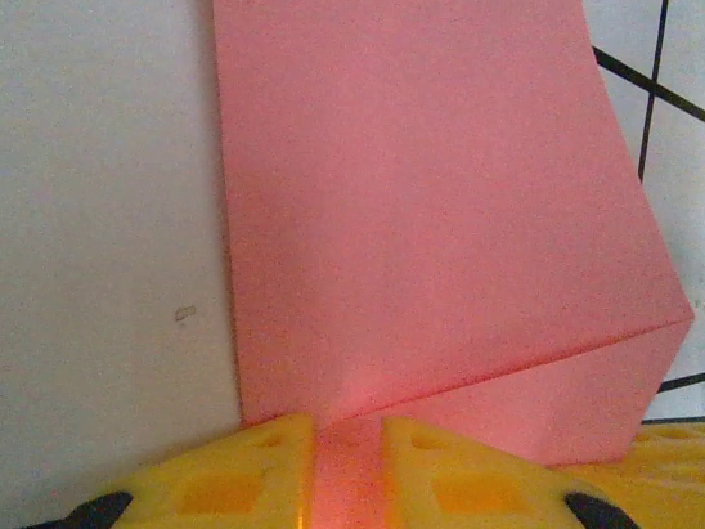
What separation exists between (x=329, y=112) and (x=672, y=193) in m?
0.144

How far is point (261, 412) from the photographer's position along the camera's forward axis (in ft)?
0.289

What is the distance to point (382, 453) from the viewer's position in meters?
0.089

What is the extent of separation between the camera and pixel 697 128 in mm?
183

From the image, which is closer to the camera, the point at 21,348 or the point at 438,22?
the point at 21,348

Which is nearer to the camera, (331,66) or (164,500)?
(164,500)

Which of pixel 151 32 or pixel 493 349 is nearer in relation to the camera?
pixel 151 32

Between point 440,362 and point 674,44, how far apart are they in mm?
135

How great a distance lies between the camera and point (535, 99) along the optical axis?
0.123m

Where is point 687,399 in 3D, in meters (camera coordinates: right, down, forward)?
(0.136, 0.055, 0.211)

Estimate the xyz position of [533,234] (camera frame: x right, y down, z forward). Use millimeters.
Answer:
(46, -7, 129)

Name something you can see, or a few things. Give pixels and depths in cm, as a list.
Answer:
- sheet (417, 200): 10.4 cm

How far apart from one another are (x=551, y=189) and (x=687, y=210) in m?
0.090

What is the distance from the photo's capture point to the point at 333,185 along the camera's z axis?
0.091 meters

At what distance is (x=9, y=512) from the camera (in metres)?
0.067

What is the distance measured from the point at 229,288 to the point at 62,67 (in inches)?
1.53

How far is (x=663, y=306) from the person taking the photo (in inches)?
7.07

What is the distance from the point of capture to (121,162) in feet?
0.228
